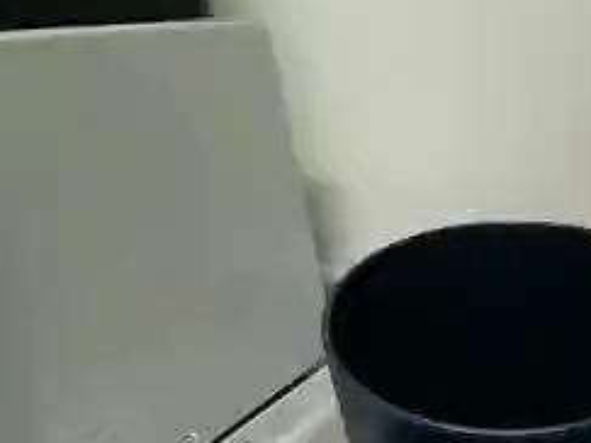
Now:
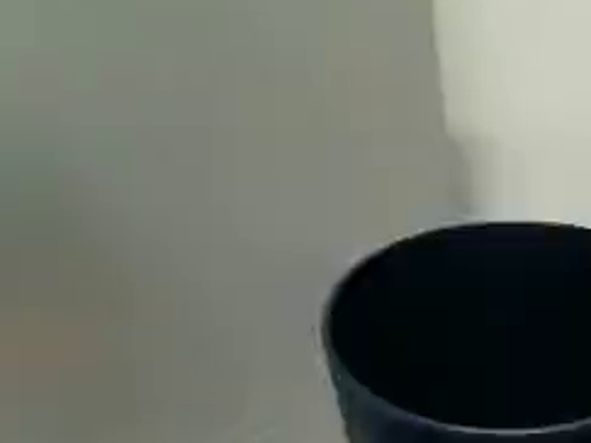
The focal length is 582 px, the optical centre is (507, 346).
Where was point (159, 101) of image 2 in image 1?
[118, 191]
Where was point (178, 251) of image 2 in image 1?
[133, 272]
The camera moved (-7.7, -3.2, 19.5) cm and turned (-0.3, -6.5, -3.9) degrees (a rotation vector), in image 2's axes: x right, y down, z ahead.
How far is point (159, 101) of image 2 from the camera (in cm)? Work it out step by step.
Same point in image 1: (118, 191)
Lens distortion: small
Without the rotation = (118, 191) rotated by (0.3, 6.5, 3.9) degrees = (217, 175)
Shift in y = 175 − 101 = 74 px
Pixels from centre = 175 − 346 = -171 px
Depth = (focal length × move down − pixels from centre × move ahead) ÷ shift = (582 × (-3.2) − (-171) × 19.5) ÷ 74 = (-1862.4 − (-3334.5)) ÷ 74 = 1472.1 ÷ 74 = 19.9 cm
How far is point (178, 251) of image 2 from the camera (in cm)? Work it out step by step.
Same point in image 1: (133, 272)
Lens distortion: small
Without the rotation = (133, 272) rotated by (0.3, 6.5, 3.9) degrees = (225, 252)
Shift in x = 225 − 178 = 47 px
Pixels from centre = 225 − 507 = -282 px
Depth = (focal length × move right − pixels from centre × move ahead) ÷ shift = (582 × (-7.7) − (-282) × 19.5) ÷ 47 = (-4481.4 − (-5499)) ÷ 47 = 1017.6 ÷ 47 = 21.7 cm
